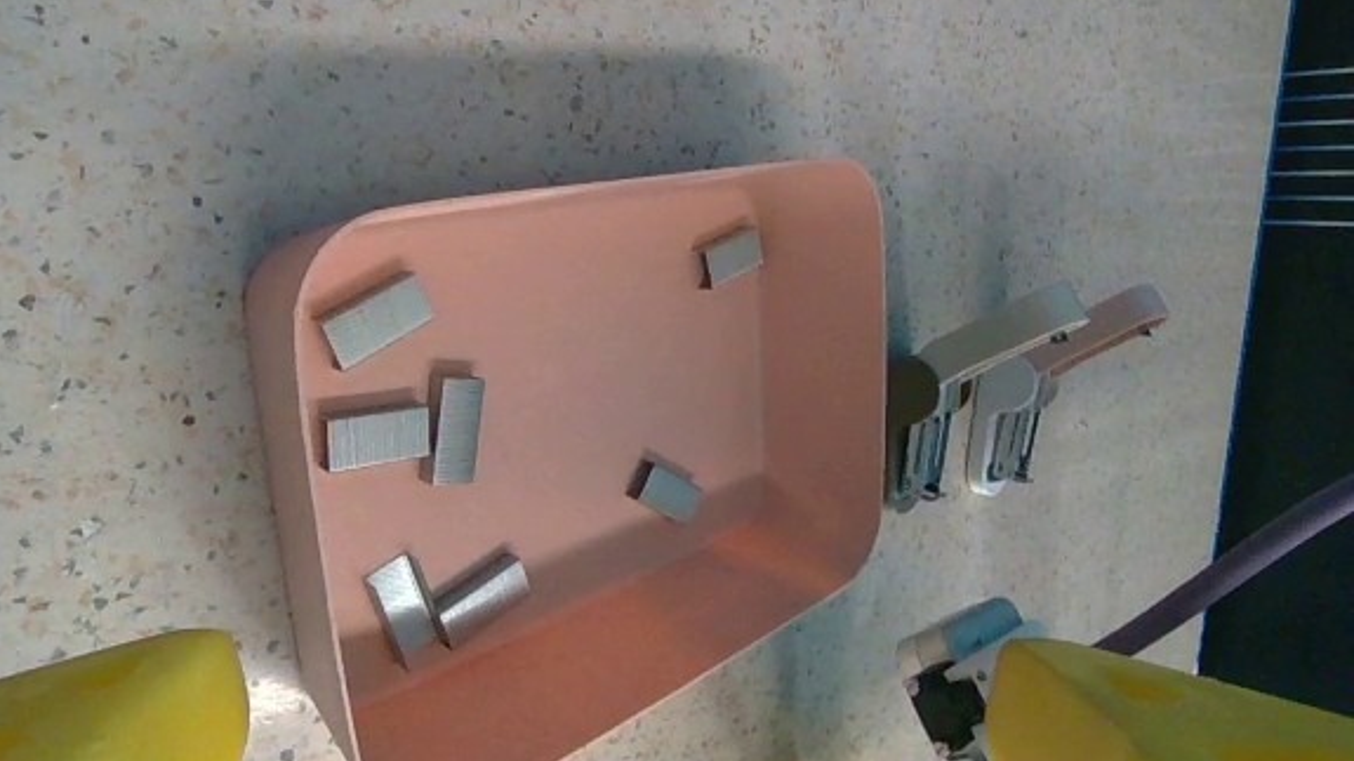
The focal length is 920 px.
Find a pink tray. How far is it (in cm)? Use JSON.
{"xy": [554, 726], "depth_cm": 21.9}
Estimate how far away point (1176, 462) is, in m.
0.609
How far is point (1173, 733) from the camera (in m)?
0.069
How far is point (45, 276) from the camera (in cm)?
17.0
